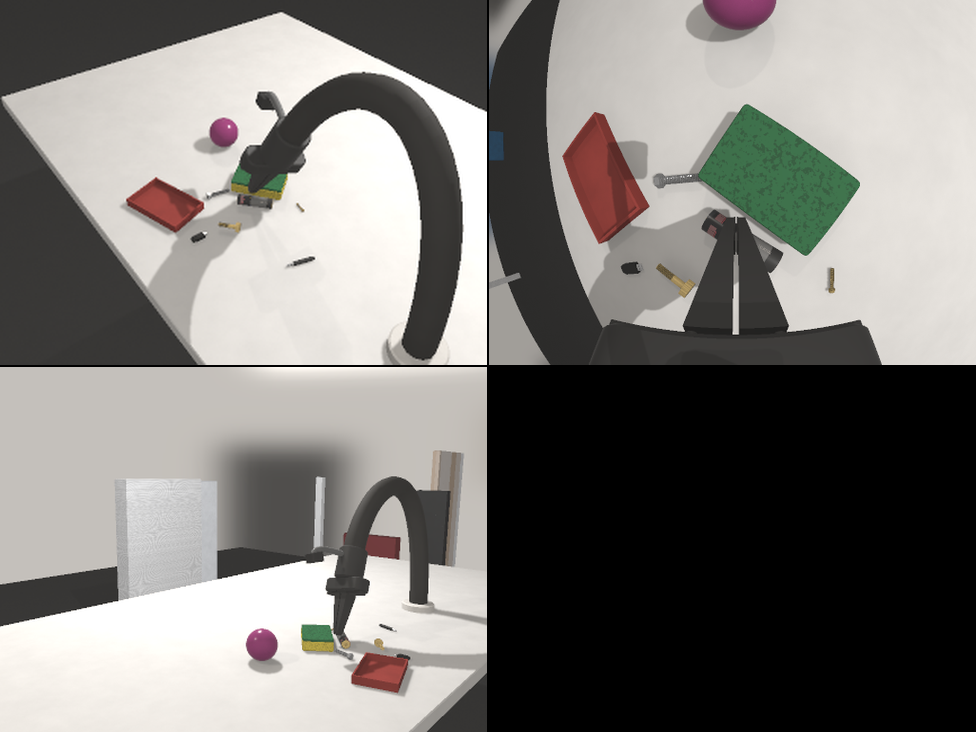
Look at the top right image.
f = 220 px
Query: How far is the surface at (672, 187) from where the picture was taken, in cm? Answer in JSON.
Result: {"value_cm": 20.7}
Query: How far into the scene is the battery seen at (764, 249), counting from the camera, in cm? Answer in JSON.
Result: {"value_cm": 17.0}
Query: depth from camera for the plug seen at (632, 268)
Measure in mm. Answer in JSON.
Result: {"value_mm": 218}
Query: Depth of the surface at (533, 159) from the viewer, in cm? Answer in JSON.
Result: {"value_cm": 143.3}
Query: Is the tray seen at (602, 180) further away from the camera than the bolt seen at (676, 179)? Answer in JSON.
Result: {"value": true}
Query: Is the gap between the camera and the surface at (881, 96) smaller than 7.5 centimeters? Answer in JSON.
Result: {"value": false}
